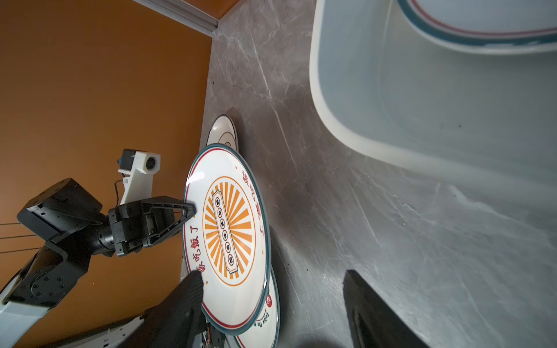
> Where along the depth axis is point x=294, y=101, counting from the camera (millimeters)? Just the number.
302
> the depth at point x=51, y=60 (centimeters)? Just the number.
47.6
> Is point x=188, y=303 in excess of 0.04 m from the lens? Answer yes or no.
yes
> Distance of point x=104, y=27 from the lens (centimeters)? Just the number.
51.5
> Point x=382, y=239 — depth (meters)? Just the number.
0.189
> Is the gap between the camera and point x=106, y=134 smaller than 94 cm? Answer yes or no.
yes
